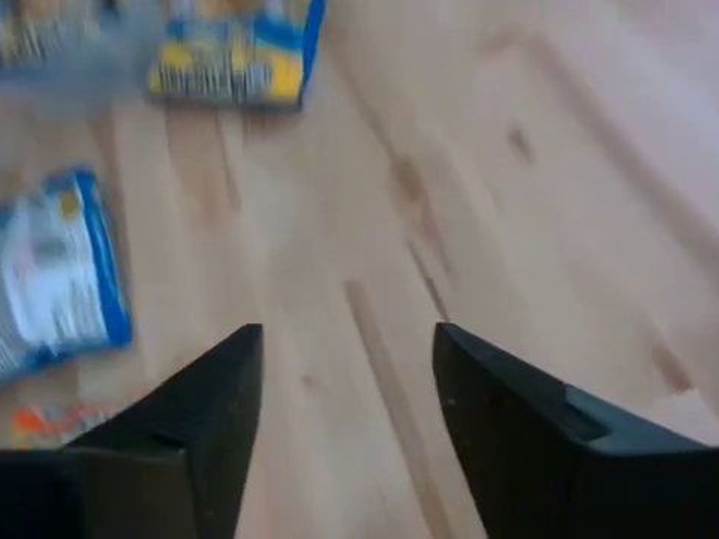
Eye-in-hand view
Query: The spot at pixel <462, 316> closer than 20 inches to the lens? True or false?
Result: true
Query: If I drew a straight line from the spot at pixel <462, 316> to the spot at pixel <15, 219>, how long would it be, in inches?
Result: 11.8 inches
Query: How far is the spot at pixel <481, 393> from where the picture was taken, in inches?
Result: 3.3 inches
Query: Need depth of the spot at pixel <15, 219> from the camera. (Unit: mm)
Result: 315 millimeters
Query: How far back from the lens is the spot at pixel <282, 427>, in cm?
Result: 25.6 centimeters
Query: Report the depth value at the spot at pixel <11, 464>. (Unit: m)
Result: 0.033 meters
